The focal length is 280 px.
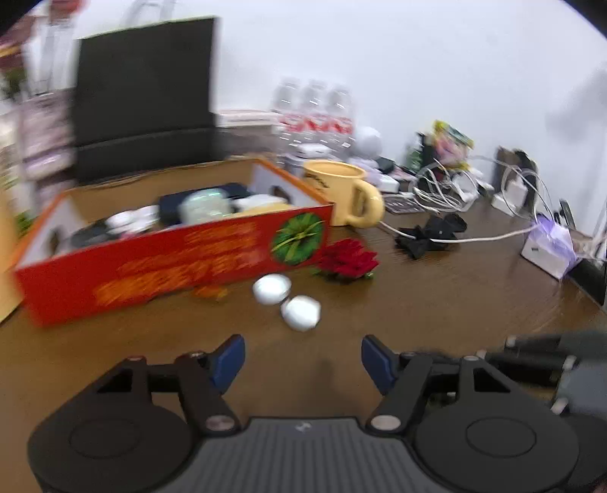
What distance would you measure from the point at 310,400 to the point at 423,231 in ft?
0.933

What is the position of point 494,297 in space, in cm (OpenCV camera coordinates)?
(23.2, 2.9, 28.7)

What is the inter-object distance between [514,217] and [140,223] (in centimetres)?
83.6

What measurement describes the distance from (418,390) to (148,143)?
18.64 inches

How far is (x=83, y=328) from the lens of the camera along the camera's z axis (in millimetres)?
190

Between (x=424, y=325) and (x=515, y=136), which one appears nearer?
(x=424, y=325)

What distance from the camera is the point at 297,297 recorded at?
0.852 ft

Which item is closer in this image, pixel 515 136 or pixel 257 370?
pixel 257 370

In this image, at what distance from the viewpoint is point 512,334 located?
23.6 cm

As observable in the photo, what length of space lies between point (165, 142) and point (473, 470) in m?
0.493

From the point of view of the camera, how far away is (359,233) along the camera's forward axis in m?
0.385

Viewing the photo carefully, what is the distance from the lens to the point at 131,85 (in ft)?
0.982

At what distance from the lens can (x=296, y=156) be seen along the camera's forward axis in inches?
19.50

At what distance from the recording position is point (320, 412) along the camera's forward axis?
6.56 inches

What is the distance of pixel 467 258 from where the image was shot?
36.1 cm

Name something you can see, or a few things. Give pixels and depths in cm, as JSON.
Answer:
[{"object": "open red box", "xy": [170, 261], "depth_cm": 21.9}]

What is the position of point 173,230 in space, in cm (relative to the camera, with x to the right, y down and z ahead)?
(-10.4, -3.4, 20.5)

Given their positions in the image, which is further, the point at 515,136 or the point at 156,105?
the point at 515,136
